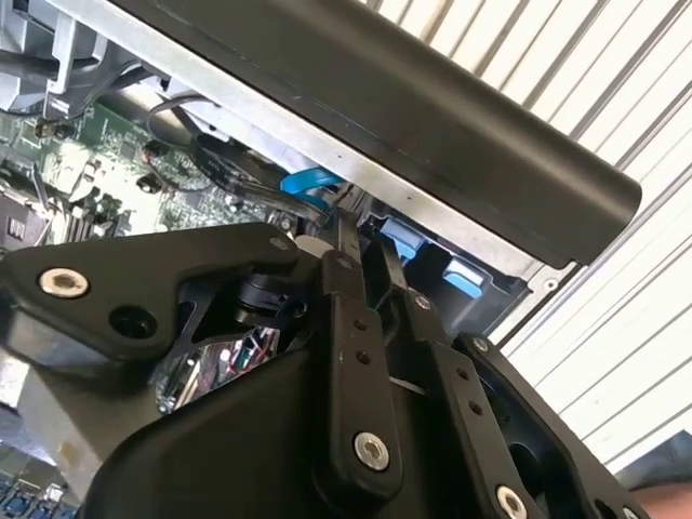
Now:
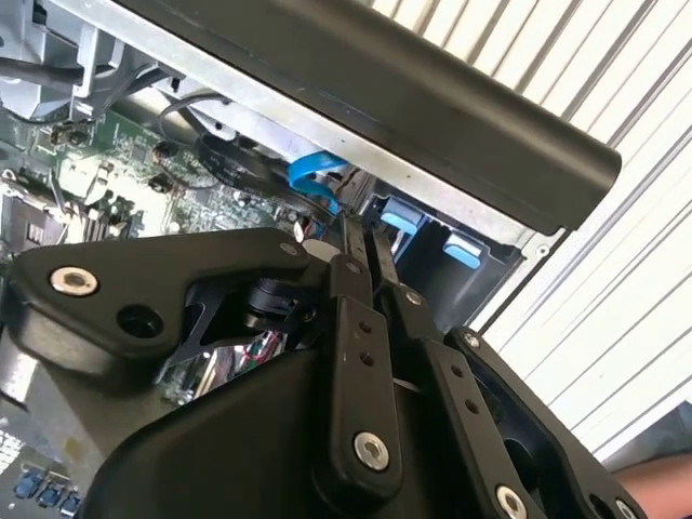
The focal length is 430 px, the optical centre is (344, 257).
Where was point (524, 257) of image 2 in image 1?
[531, 290]
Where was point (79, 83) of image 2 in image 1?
[54, 78]
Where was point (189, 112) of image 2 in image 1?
[182, 111]
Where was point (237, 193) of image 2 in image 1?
[229, 197]
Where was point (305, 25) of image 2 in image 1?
[303, 28]
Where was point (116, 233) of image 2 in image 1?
[100, 232]
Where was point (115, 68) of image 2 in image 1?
[98, 62]
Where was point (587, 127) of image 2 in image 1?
[596, 147]
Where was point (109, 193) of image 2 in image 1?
[96, 190]
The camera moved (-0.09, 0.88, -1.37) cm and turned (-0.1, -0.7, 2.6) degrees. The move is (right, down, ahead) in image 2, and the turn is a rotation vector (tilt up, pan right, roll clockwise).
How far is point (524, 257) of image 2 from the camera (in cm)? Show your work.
In image 1: (531, 290)
Lens distortion: small
With the camera's turn undone = (531, 290) rotated by (0.1, 0.7, -2.6) degrees = (539, 281)
Shift in y = 281 - 257 = 24 px
Pixels from centre = 281 - 257 = 24 px
Depth = (focal length × move down - pixels from centre × move ahead) / shift = (430 × 0.88 - 24 × (-1.37)) / 24 = (378.4 - (-32.88)) / 24 = 411.28 / 24 = 17.1 cm
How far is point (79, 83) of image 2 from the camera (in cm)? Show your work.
In image 1: (54, 78)
Lens distortion: small
With the camera's turn undone = (54, 78) rotated by (0.1, 0.7, -2.6) degrees = (54, 92)
Shift in x = 54 - 79 = -25 px
Pixels from centre = 54 - 344 = -290 px
Depth = (focal length × move right - pixels from centre × move ahead) / shift = (430 × (-0.09) - (-290) × (-1.37)) / (-25) = (-38.7 - 397.3) / (-25) = -436 / (-25) = 17.4 cm
